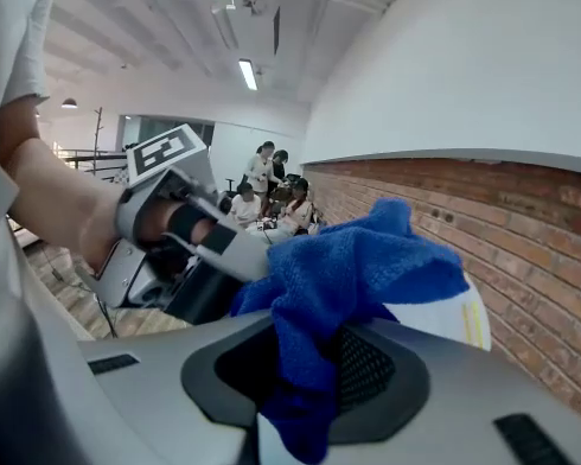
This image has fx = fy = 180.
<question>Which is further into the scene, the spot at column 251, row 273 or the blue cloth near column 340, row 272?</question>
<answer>The spot at column 251, row 273.</answer>
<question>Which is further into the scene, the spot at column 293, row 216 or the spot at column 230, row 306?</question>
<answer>The spot at column 293, row 216.</answer>
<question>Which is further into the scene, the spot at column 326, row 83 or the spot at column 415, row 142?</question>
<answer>The spot at column 326, row 83.</answer>
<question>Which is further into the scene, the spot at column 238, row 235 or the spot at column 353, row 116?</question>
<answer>The spot at column 353, row 116.</answer>
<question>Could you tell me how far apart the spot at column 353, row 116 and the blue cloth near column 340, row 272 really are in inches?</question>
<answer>62.2 inches.</answer>
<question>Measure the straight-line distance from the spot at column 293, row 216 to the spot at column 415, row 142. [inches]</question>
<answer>66.1 inches.</answer>
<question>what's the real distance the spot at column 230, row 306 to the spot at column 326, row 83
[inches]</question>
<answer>146.3 inches.</answer>
